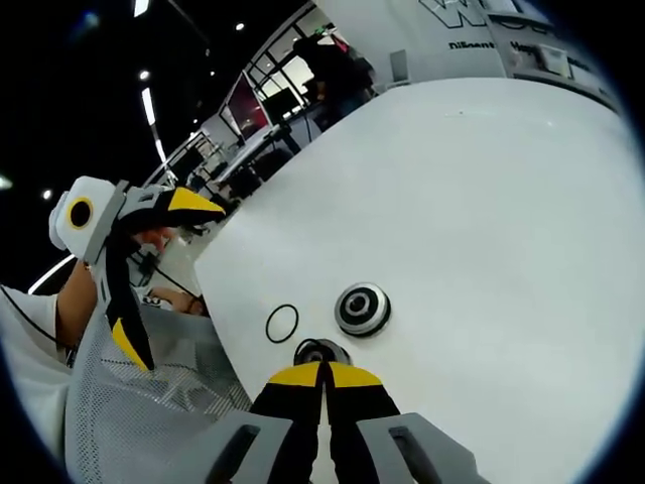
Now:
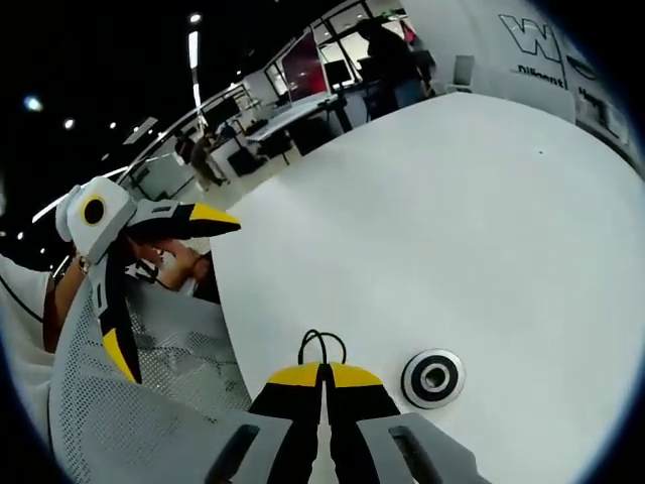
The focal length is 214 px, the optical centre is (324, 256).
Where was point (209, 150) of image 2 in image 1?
hidden
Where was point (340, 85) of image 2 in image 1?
[290, 112]
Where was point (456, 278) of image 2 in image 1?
[380, 235]
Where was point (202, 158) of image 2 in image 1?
hidden
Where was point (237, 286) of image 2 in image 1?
[220, 299]
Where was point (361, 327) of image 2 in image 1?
[310, 293]
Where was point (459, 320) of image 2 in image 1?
[386, 264]
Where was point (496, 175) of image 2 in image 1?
[417, 147]
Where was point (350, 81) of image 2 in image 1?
[299, 106]
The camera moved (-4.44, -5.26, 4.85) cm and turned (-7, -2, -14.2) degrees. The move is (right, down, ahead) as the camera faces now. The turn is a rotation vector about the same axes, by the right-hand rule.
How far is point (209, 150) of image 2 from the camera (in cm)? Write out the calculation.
Match in image 1: hidden, so can't triangulate
Depth by eye ≈ 268.4 cm
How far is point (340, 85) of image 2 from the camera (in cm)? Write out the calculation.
Match in image 1: (290, 112)
Lens distortion: too large to triangulate
Depth by eye ≈ 175.2 cm
